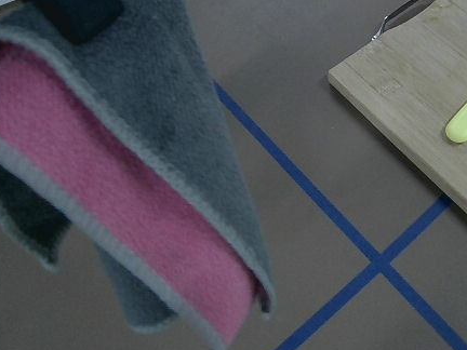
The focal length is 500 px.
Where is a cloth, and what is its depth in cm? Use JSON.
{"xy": [98, 135], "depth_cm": 16.8}
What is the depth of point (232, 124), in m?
0.478
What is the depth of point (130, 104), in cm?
16.9
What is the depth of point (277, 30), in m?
0.538
